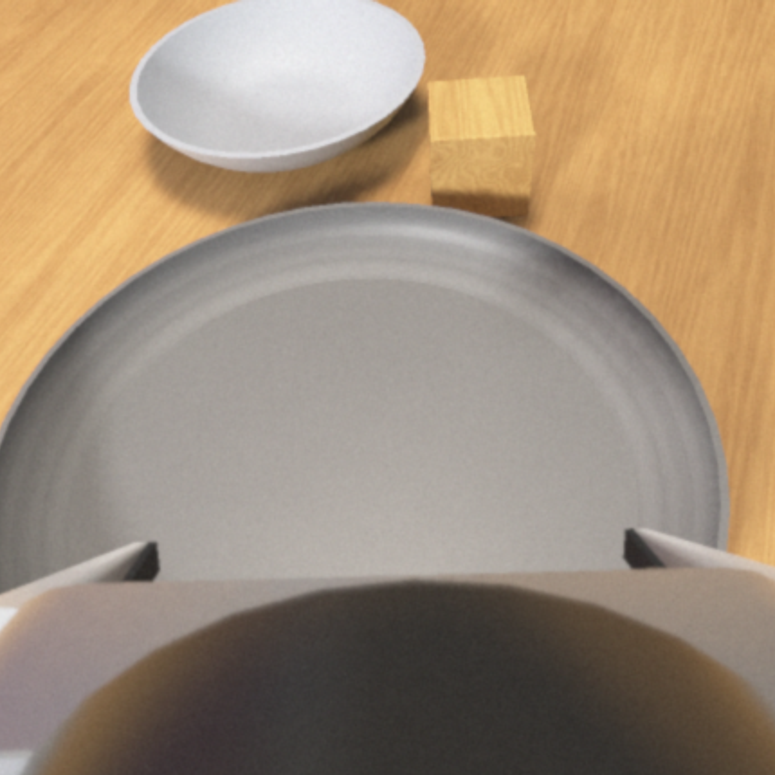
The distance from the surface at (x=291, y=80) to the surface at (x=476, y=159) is 13 centimeters.
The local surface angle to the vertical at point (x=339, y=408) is 90 deg.
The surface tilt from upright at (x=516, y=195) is 0 deg.
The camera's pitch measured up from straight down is 38 deg.
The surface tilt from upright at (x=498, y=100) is 90 deg.
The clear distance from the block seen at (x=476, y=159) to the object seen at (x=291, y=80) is 1 centimeter.
